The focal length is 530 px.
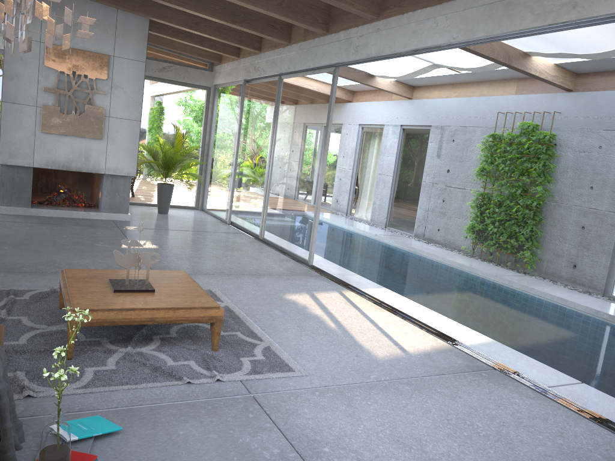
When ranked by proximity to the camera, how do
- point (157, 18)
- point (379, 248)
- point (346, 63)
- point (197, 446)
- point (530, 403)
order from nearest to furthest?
point (197, 446), point (530, 403), point (346, 63), point (157, 18), point (379, 248)

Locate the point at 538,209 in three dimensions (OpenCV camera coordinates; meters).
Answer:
(3.84, -0.35, 8.86)

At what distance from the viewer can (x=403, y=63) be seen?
10016mm

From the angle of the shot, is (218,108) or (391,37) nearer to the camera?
(391,37)

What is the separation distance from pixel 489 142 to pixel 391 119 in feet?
11.2

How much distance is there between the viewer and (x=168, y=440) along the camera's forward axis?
2.72 meters

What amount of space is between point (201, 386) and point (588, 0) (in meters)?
3.74

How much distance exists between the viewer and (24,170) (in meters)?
8.45

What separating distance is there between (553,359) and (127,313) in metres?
3.86

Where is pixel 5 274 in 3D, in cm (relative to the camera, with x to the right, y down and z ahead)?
(-295, 42, 519)

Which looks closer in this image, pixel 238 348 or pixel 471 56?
pixel 238 348

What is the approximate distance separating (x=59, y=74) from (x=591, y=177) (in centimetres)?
840

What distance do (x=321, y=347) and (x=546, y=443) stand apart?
176 centimetres

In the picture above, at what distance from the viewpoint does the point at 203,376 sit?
3.50 m

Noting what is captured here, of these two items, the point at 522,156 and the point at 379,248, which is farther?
the point at 379,248

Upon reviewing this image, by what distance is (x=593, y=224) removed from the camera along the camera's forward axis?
8179 millimetres

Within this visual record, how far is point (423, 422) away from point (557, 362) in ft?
7.50

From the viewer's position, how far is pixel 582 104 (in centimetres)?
843

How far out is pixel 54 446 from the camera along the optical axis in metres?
2.16

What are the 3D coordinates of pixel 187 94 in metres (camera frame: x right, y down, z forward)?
(-2.56, -2.90, 11.34)

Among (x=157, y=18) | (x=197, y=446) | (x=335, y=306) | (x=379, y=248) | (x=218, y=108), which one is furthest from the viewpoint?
(x=218, y=108)

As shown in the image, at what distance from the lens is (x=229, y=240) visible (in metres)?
8.60

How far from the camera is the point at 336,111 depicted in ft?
49.9
